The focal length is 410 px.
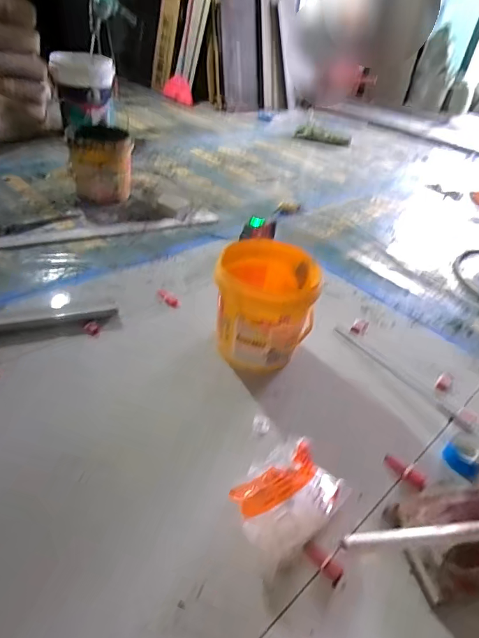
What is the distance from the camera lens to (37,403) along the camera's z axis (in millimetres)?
1088

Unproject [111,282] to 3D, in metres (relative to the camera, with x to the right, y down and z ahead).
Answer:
(-0.373, -0.107, 1.200)

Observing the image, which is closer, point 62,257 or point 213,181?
point 62,257

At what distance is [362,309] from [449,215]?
1114 millimetres

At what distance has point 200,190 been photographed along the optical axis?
1.898 meters

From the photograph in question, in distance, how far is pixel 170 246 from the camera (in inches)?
55.11

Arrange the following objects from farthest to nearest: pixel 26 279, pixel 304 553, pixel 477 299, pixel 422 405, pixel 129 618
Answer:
pixel 477 299 > pixel 26 279 > pixel 422 405 > pixel 304 553 > pixel 129 618

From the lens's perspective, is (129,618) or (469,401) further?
(469,401)

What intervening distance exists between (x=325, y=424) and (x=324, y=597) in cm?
37.1

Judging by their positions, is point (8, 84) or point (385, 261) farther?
point (8, 84)

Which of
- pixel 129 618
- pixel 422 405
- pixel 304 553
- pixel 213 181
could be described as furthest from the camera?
pixel 213 181

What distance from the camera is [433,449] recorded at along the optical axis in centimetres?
89.2

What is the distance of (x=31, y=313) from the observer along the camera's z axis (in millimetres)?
1187

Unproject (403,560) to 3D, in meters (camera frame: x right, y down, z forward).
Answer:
(0.279, 0.412, 0.704)

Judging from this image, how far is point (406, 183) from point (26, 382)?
2118 millimetres

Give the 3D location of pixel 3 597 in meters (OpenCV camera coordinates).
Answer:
(-0.384, 0.454, 0.673)

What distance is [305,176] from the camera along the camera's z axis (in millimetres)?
2149

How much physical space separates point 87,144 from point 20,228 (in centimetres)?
38.6

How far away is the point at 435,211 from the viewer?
81.09 inches

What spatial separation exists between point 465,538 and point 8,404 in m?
1.024

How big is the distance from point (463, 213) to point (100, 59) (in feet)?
6.833

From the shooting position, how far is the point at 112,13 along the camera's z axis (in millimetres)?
2331

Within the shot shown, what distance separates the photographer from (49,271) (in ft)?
4.246
